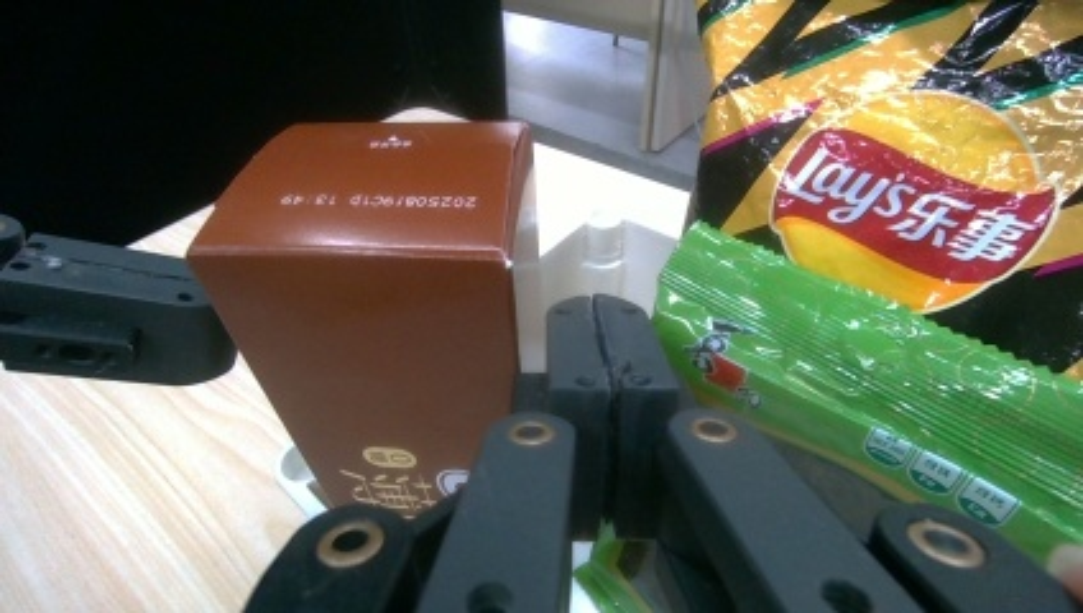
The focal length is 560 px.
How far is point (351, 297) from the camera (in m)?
0.09
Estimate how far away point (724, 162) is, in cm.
16.5
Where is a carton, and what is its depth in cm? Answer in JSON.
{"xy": [371, 335], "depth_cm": 9.7}
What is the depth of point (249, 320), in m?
0.10
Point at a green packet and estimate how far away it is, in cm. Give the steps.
Position in the image: (846, 371)
Edges: (846, 463), (911, 315)
Size in pixels = √((911 − 846)² + (463 − 315)²) = 162 px
Real size ≈ 3.8 cm
Depth = focal length × real size ÷ size in pixels = 560 × 3.8 ÷ 162 = 13.1 cm
